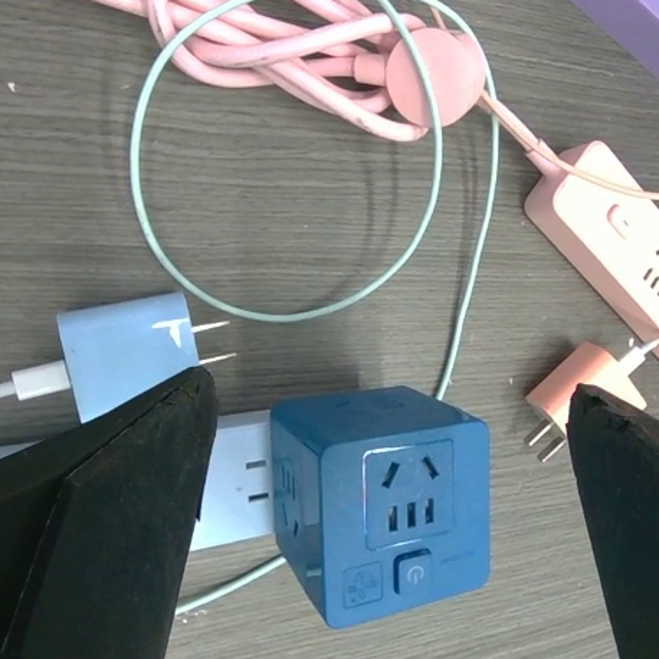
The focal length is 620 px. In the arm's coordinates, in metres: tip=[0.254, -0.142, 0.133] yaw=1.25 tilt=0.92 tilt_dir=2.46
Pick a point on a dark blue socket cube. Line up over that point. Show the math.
Dark blue socket cube: at (382, 453)
Where the gripper would land: (273, 351)
Error right in the picture ~ 0.012 m
Error up in the picture ~ -0.024 m
Picture right, in the arm's axes = (cos(yaw), sin(yaw)) = (cos(1.25), sin(1.25)) = (0.315, 0.949)
Picture up, in the arm's axes = (-sin(yaw), cos(yaw)) = (-0.949, 0.315)
Move = error right * picture right + error up * picture up = 0.012 * (0.315, 0.949) + (-0.024) * (-0.949, 0.315) = (0.027, 0.004) m
New position = tip + move = (0.254, -0.142) + (0.027, 0.004) = (0.281, -0.138) m
Length of the move = sqrt(0.027**2 + 0.004**2) = 0.027 m
Lined up before moving (within 0.02 m)? 0.027 >= 0.02, so no
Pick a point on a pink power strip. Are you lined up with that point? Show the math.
Pink power strip: at (606, 228)
Where the gripper would land: (273, 351)
Error right in the picture ~ 0.152 m
Error up in the picture ~ 0.056 m
Picture right, in the arm's axes = (cos(yaw), sin(yaw)) = (cos(1.25), sin(1.25)) = (0.315, 0.949)
Picture up, in the arm's axes = (-sin(yaw), cos(yaw)) = (-0.949, 0.315)
Move = error right * picture right + error up * picture up = 0.152 * (0.315, 0.949) + 0.056 * (-0.949, 0.315) = (-0.005, 0.162) m
New position = tip + move = (0.254, -0.142) + (-0.005, 0.162) = (0.249, 0.020) m
Length of the move = sqrt((-0.005)**2 + 0.162**2) = 0.162 m
Lined up (within 0.02 m)? 0.162 >= 0.02, so no
